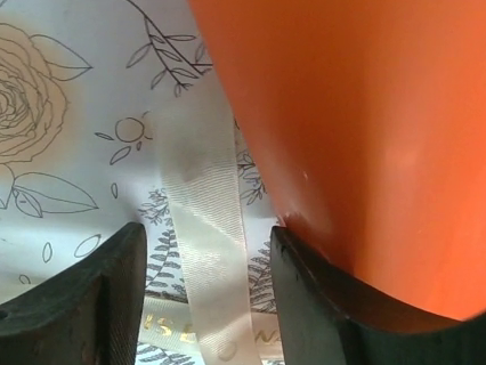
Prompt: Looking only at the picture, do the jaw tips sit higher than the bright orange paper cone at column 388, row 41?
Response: No.

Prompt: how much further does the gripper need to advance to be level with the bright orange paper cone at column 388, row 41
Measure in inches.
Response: Something like 0.9in.

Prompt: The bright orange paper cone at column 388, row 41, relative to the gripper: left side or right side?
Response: Looks like right.

